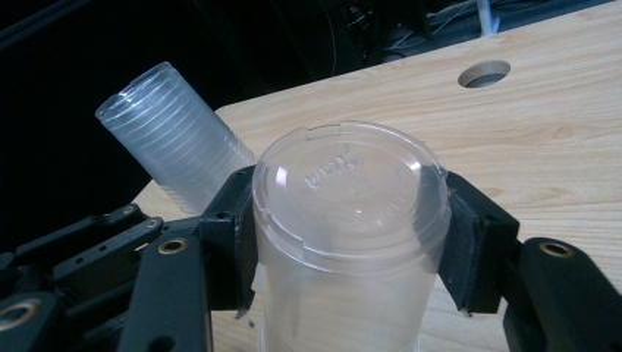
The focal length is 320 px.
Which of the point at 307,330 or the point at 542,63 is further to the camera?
the point at 542,63

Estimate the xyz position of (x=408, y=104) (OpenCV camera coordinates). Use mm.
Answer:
(113, -82, 367)

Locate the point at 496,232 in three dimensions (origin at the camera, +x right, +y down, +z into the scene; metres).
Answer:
(0.042, 0.013, 0.072)

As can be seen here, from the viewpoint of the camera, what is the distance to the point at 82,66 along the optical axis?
103.8 centimetres

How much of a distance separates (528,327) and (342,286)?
1.55 inches

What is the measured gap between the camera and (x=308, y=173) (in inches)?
3.54

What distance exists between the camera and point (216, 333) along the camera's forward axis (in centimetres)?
26.5

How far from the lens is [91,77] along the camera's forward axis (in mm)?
1058

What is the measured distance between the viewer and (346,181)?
0.088m

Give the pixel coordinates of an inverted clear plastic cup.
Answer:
[348, 220]

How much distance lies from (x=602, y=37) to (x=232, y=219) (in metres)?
0.384

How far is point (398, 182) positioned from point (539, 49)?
0.342 meters

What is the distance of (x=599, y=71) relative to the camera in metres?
0.265

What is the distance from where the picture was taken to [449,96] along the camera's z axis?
34.1cm

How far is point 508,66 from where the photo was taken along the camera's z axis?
1.093ft

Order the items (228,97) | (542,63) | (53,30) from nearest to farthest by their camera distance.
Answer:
(542,63), (53,30), (228,97)

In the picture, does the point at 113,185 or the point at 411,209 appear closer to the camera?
the point at 411,209

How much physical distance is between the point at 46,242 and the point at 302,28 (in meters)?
1.462
